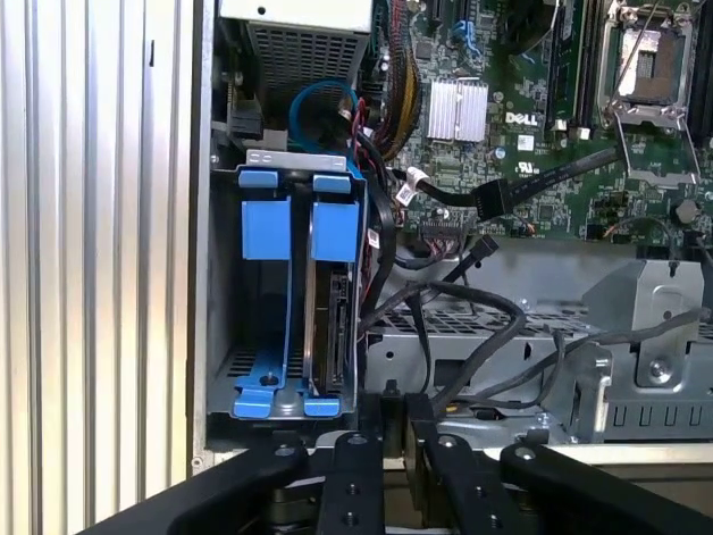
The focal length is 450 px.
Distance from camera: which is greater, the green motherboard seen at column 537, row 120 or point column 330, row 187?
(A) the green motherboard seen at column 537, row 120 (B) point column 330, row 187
A
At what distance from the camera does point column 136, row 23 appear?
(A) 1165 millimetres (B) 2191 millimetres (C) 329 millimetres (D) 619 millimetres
C
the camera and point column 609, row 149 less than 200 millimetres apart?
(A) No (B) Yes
A
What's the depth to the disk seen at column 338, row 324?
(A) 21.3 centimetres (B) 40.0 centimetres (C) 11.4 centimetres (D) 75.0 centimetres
A
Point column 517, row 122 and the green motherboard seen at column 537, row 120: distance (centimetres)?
1.7 centimetres
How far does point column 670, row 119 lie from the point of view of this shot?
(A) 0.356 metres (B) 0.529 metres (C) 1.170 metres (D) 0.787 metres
A
